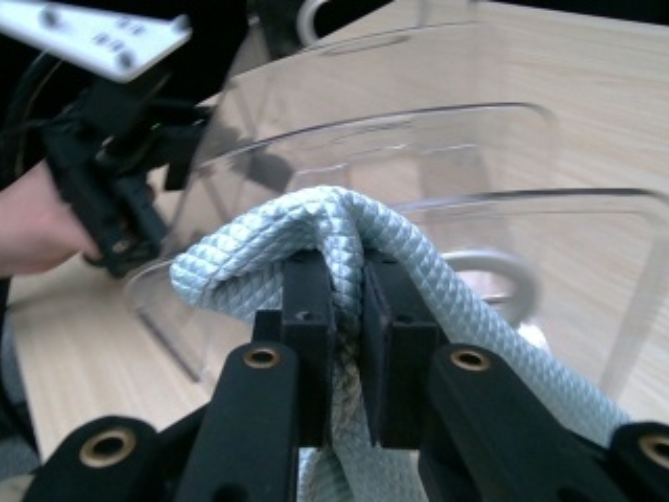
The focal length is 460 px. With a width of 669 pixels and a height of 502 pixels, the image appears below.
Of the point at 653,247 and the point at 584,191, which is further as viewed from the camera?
the point at 584,191

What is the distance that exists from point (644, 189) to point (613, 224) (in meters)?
0.040

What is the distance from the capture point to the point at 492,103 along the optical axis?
402 mm

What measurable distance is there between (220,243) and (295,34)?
0.842ft

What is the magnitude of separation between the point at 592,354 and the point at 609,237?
3.33 inches

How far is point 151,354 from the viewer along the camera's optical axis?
278 millimetres

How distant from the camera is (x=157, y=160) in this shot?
25.1 cm

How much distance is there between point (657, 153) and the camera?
32.6 centimetres

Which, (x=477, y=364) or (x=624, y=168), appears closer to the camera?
(x=477, y=364)

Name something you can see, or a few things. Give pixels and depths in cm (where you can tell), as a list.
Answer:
- clear plastic divided organiser [437, 157]
- light wooden table [636, 95]: 37.6 cm

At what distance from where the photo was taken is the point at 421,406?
0.248ft

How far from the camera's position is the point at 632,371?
8.90 inches

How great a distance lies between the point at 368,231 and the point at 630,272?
0.223 m

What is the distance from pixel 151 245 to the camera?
0.217 m

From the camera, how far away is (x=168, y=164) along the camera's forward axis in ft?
0.849

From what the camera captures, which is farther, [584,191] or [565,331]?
[584,191]

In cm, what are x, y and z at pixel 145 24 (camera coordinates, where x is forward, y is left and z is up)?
(20.7, 9.0, 10.8)

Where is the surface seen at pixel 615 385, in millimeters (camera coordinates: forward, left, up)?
(223, -130, -63)
